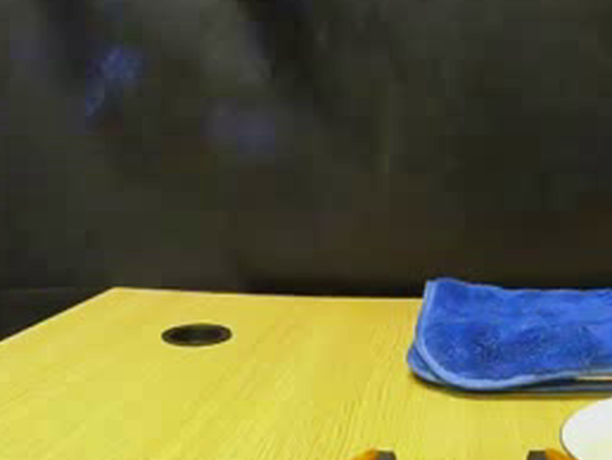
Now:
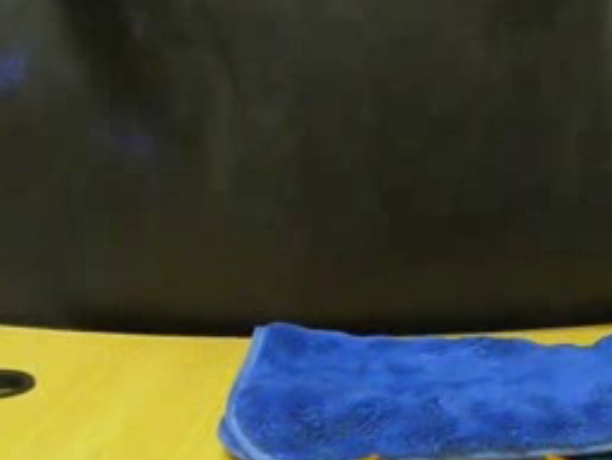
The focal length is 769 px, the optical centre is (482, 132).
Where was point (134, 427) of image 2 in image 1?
[329, 364]
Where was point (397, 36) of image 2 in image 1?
[541, 45]
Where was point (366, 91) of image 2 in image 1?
[516, 90]
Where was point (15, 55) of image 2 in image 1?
[208, 58]
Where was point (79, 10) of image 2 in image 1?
[262, 20]
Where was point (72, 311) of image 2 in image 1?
[248, 279]
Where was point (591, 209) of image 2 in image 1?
out of view
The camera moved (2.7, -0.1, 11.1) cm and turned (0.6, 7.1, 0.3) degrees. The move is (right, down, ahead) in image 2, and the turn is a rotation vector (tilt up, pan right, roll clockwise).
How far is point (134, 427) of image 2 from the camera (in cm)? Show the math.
In image 1: (329, 364)
Lens distortion: too large to triangulate
Estimated depth ≈ 35.5 cm
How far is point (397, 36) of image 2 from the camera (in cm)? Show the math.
In image 1: (541, 45)
Lens distortion: too large to triangulate
Estimated depth ≈ 50.4 cm
